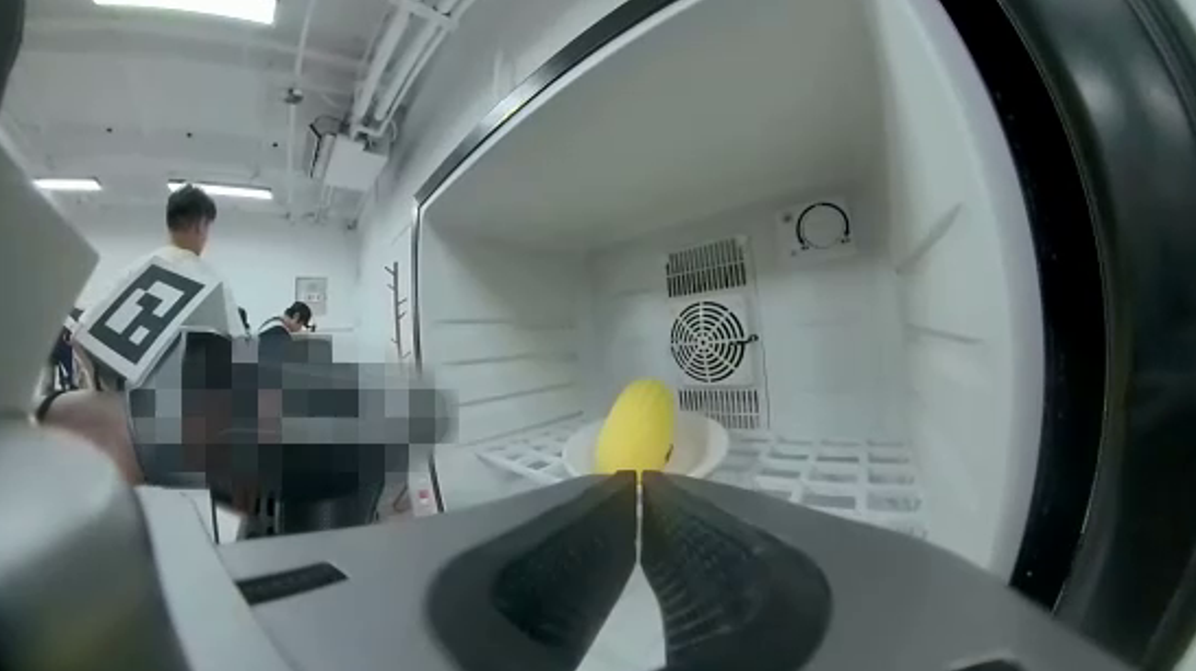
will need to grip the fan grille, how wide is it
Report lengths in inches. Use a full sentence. Edge to edge, the fan grille spans 3.2 inches.
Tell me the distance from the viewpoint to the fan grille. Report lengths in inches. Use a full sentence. In this image, the depth of the fan grille is roughly 12.4 inches.
